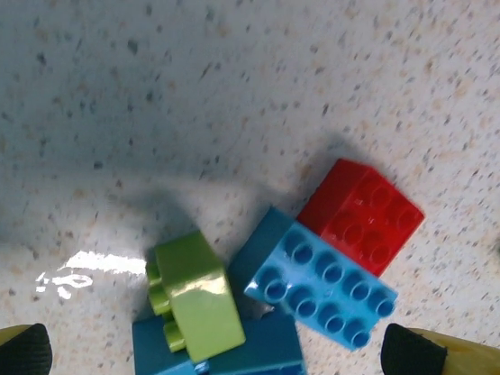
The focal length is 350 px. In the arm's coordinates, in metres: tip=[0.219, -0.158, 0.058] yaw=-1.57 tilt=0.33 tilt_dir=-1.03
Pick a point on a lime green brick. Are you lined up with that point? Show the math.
Lime green brick: pixel (190, 293)
Going straight down, the gripper lands at: (200, 309)
Error right in the image ≈ -0.003 m
Error up in the image ≈ 0.006 m
Image right, in the arm's axes = (cos(yaw), sin(yaw)) = (cos(-1.57), sin(-1.57)) = (0.001, -1.000)
Image up, in the arm's axes = (-sin(yaw), cos(yaw)) = (1.000, 0.001)
Move = error right × image right + error up × image up = -0.003 × (0.001, -1.000) + 0.006 × (1.000, 0.001) = (0.006, 0.003) m
Target = tip + move = (0.219, -0.158) + (0.006, 0.003) = (0.225, -0.155) m
Distance to move = √(0.006² + 0.003²) = 0.007 m
Lined up (within 0.02 m)? 0.007 < 0.02, so yes
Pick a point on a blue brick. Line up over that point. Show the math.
Blue brick: pixel (285, 268)
Going straight down, the gripper lands at: (200, 309)
Error right in the image ≈ 0.035 m
Error up in the image ≈ 0.004 m
Image right, in the arm's axes = (cos(yaw), sin(yaw)) = (cos(-1.57), sin(-1.57)) = (0.001, -1.000)
Image up, in the arm's axes = (-sin(yaw), cos(yaw)) = (1.000, 0.001)
Move = error right × image right + error up × image up = 0.035 × (0.001, -1.000) + 0.004 × (1.000, 0.001) = (0.004, -0.035) m
Target = tip + move = (0.219, -0.158) + (0.004, -0.035) = (0.223, -0.193) m
Distance to move = √(0.004² + (-0.035)²) = 0.035 m
Lined up already (within 0.02 m)? 0.035 ≥ 0.02, so no
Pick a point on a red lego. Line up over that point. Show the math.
Red lego: pixel (354, 211)
Going straight down, the gripper lands at: (200, 309)
Error right in the image ≈ 0.061 m
Error up in the image ≈ 0.024 m
Image right, in the arm's axes = (cos(yaw), sin(yaw)) = (cos(-1.57), sin(-1.57)) = (0.001, -1.000)
Image up, in the arm's axes = (-sin(yaw), cos(yaw)) = (1.000, 0.001)
Move = error right × image right + error up × image up = 0.061 × (0.001, -1.000) + 0.024 × (1.000, 0.001) = (0.024, -0.061) m
Target = tip + move = (0.219, -0.158) + (0.024, -0.061) = (0.243, -0.219) m
Distance to move = √(0.024² + (-0.061)²) = 0.066 m
Lined up already (within 0.02 m)? 0.066 ≥ 0.02, so no
